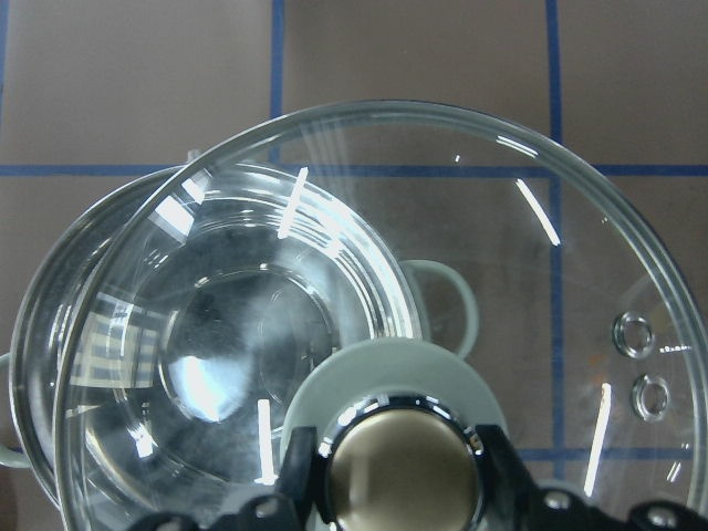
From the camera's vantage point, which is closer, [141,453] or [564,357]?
[141,453]

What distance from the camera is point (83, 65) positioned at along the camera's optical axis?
43.5 centimetres

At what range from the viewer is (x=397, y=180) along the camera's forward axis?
0.401 metres

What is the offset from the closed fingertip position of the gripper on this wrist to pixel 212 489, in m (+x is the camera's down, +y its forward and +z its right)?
(0.047, 0.080, -0.080)

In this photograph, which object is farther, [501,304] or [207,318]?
[501,304]

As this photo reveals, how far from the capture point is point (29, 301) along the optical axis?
300 millimetres

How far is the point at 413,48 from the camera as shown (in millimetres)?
435

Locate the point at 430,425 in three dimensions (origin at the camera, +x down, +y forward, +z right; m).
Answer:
(0.046, 0.143, 0.020)

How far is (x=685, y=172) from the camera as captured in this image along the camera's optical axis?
1.396ft

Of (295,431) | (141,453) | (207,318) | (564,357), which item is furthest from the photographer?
(564,357)

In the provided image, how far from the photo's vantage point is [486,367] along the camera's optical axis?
43.4cm

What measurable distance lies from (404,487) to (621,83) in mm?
417

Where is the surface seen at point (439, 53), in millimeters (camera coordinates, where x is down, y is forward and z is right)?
(-177, 435, 67)

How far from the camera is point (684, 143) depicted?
0.427 m

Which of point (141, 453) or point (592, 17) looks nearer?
point (141, 453)

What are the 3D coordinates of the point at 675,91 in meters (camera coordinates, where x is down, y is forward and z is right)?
(-0.145, 0.431, 0.266)

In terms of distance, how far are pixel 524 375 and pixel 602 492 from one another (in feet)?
0.338

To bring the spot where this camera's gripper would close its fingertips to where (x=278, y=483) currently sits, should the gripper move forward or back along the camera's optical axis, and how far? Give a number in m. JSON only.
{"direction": "back", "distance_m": 0.036}

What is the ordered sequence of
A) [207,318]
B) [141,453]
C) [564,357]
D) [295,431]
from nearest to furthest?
[295,431]
[141,453]
[207,318]
[564,357]

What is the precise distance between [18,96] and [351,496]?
0.460 meters

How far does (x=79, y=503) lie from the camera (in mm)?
198

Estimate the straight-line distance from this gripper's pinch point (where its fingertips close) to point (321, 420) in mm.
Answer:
26

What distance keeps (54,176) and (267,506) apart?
41.6 cm

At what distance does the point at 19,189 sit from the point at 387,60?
329 mm

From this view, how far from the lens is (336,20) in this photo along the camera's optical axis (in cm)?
43.7

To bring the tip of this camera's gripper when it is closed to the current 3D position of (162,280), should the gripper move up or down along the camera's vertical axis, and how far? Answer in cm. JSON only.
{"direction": "up", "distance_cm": 5.2}
